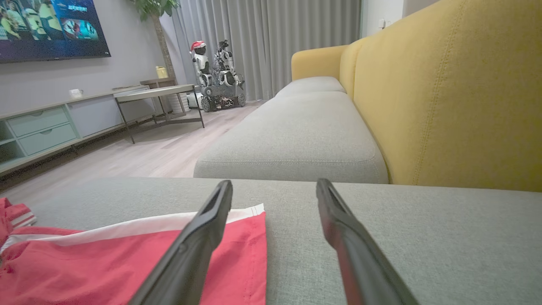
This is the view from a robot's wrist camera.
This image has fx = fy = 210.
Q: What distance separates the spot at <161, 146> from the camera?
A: 1.899 meters
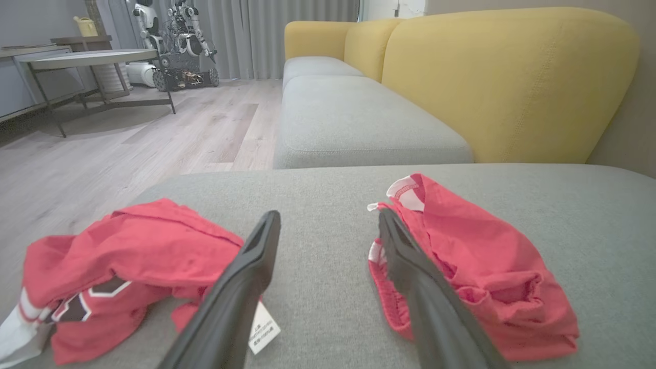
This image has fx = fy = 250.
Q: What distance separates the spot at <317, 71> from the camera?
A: 1.701 meters
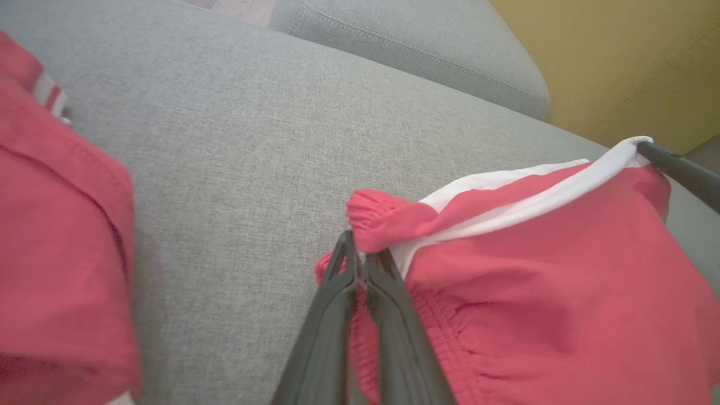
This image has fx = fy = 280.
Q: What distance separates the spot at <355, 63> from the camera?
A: 0.266 meters
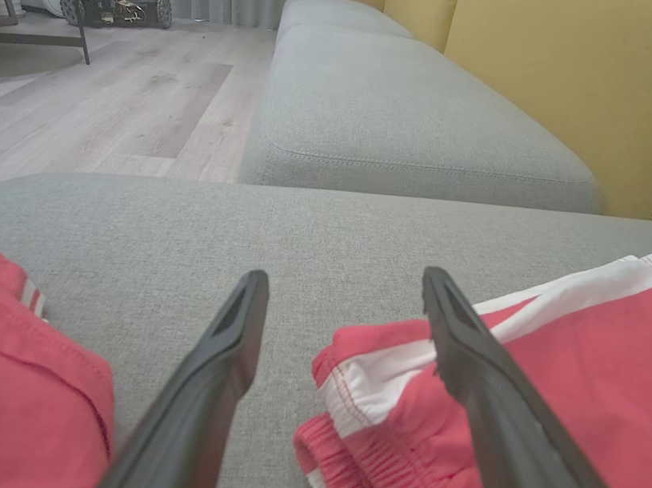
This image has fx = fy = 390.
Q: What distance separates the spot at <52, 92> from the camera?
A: 1.524 meters
